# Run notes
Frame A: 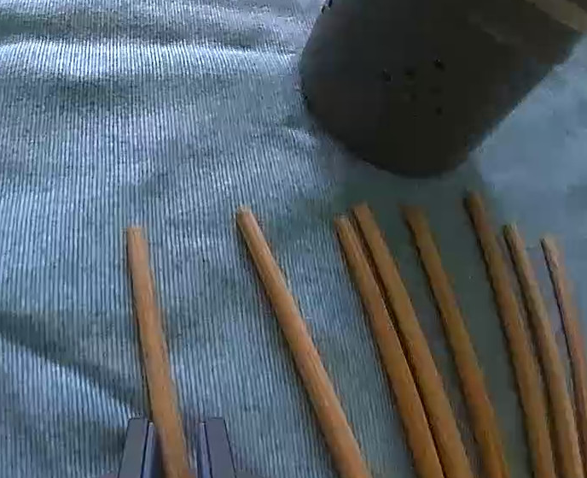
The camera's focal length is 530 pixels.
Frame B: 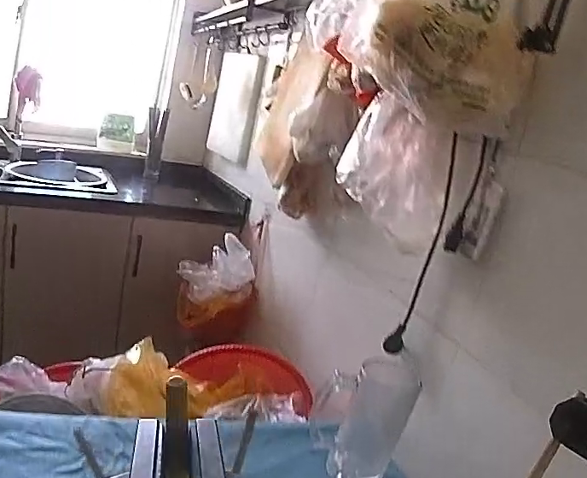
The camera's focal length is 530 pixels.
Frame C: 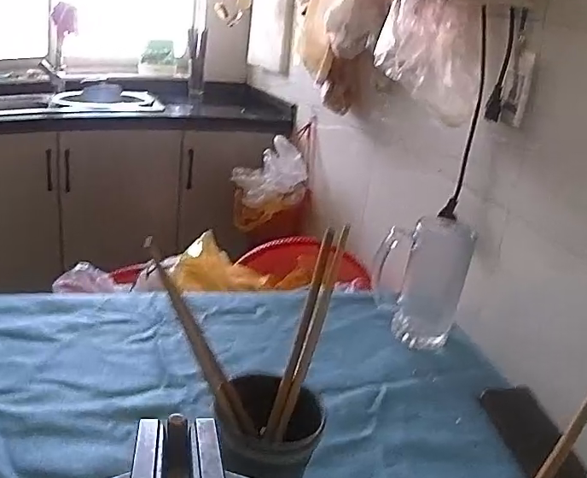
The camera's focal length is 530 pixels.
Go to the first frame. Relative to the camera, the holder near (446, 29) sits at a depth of 0.13 m.
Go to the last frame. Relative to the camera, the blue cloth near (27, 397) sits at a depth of 0.44 m.
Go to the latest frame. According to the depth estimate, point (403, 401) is 0.55 m from the camera.
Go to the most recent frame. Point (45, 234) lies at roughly 1.49 m from the camera.
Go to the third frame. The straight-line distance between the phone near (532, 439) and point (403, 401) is 0.16 m.
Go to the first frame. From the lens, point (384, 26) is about 0.14 m away.
